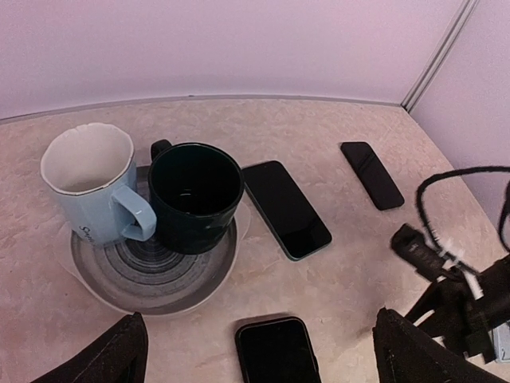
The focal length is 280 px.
### Which is nearer to bumping into the bottom border of the picture: the black phone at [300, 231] or the pale blue mug at [88, 163]?
The black phone.

### Placing cropped thumbnails of the black phone and the pale blue mug at [88, 163] side by side in their original left-to-right order, which would be at the right end, the black phone or the pale blue mug at [88, 163]?
The black phone.

### In the camera's view, should the gripper head left or right to get from the black phone to the pale blue mug at [88, 163]?
Left.

### If this scene were split into depth-ordered layers for compositing, would the layer for the black phone sit above the layer for the pale blue mug at [88, 163]?
No.

